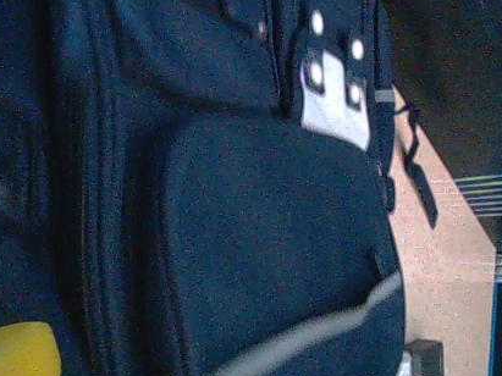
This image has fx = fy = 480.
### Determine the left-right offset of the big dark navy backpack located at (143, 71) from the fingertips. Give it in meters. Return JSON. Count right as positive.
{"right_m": -0.058}

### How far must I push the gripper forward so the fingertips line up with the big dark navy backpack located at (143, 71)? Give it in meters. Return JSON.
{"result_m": 0.122}

